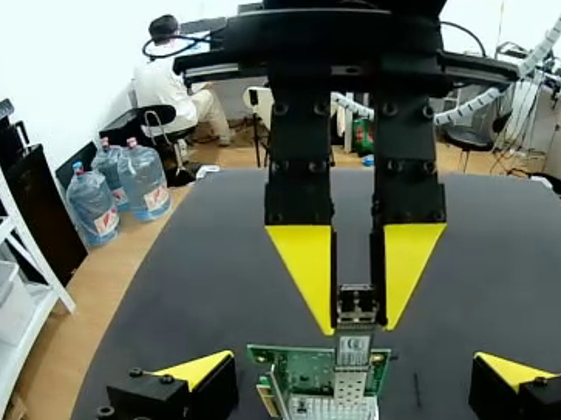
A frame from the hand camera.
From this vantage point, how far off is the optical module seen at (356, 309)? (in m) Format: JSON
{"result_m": 0.112}
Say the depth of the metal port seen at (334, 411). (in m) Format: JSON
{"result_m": 0.161}
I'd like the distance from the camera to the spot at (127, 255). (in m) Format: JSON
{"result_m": 1.656}
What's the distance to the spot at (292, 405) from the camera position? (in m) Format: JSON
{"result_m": 0.163}
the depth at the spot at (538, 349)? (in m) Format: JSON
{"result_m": 0.235}
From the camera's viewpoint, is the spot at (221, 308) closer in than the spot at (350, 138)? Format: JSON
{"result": true}
